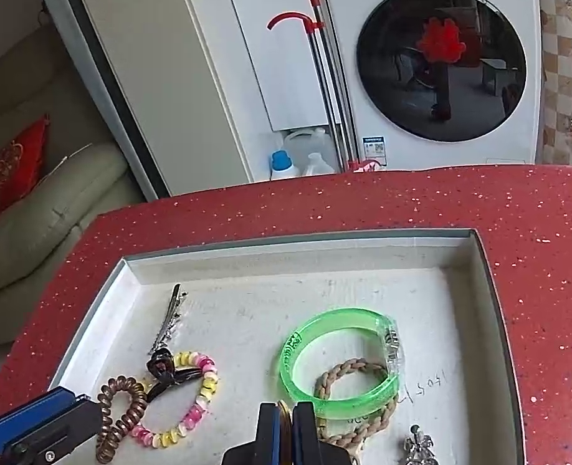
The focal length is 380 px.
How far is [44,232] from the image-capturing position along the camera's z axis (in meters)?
0.789

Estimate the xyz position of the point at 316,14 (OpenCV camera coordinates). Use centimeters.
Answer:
(7.2, -52.6, 80.6)

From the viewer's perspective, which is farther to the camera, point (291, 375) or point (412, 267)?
point (412, 267)

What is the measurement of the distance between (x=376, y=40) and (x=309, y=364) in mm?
1015

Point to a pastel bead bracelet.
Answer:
(184,405)

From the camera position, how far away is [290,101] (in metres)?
1.195

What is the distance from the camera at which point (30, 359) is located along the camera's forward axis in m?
0.309

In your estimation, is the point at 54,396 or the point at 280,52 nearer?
the point at 54,396

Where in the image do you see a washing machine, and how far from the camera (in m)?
(442, 55), 0.958 m

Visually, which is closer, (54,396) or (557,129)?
(54,396)

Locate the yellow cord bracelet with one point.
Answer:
(286, 442)

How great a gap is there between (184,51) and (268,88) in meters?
0.400

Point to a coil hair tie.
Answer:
(121,417)

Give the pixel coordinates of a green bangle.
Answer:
(343, 367)

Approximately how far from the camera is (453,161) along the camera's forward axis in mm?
1153

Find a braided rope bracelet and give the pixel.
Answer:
(356, 436)

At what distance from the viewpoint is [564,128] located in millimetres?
997

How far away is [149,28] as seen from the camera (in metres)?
0.787

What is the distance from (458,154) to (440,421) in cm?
112.4

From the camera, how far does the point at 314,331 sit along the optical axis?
0.777ft

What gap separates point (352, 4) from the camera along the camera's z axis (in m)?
0.921

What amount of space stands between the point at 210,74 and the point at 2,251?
0.708 metres

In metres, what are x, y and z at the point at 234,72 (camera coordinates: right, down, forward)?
(-0.139, -0.456, 1.008)
